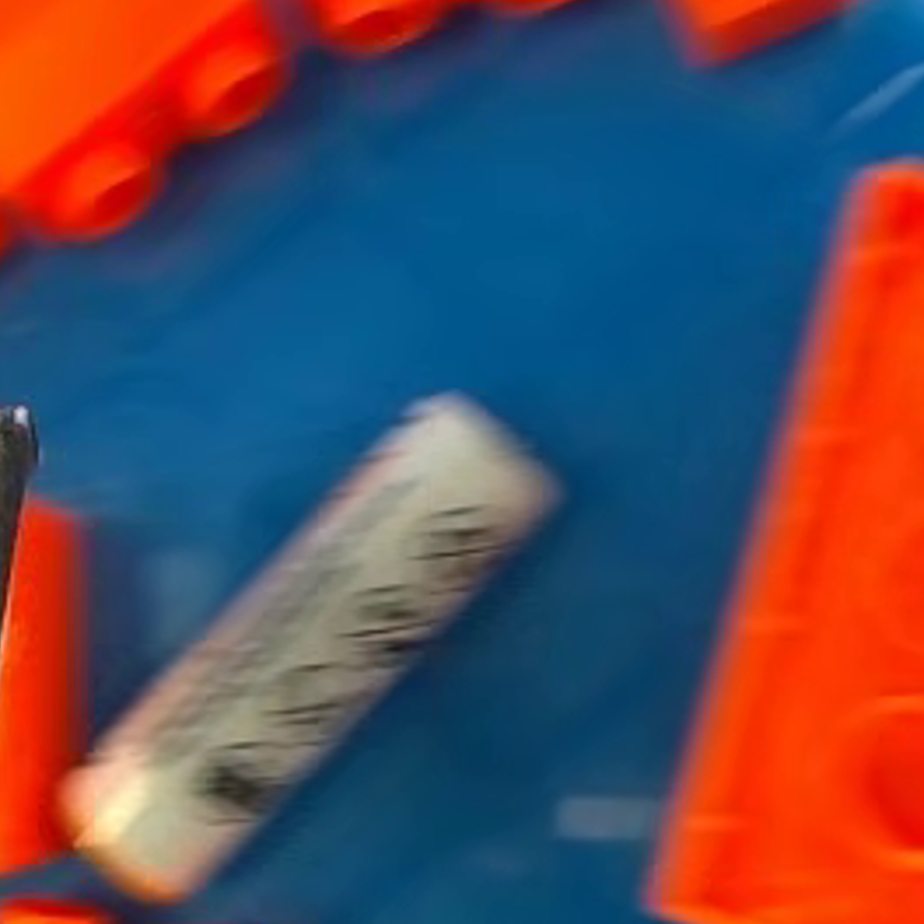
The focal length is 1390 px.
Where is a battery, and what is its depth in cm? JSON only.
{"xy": [446, 491], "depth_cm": 12.6}
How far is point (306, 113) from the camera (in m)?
0.146
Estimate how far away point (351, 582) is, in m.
0.126
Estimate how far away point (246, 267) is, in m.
0.144
